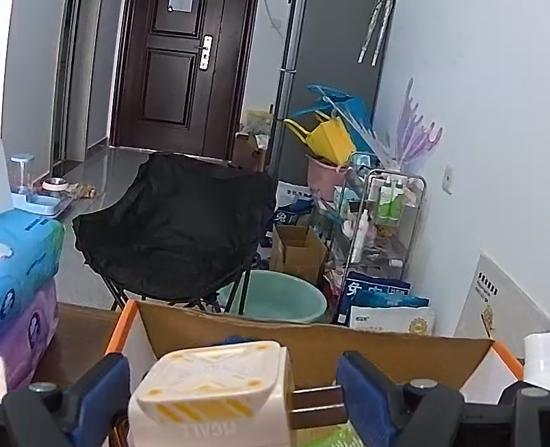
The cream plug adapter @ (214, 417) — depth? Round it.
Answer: 0.1 m
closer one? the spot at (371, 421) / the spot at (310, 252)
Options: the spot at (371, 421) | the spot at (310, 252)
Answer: the spot at (371, 421)
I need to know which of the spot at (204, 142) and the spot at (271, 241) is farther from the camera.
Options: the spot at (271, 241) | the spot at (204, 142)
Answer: the spot at (204, 142)
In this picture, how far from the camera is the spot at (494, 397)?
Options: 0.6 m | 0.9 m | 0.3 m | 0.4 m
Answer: 0.4 m
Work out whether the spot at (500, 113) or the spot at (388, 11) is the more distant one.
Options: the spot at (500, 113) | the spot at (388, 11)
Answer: the spot at (388, 11)
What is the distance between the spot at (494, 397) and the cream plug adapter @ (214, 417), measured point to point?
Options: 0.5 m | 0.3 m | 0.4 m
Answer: 0.4 m
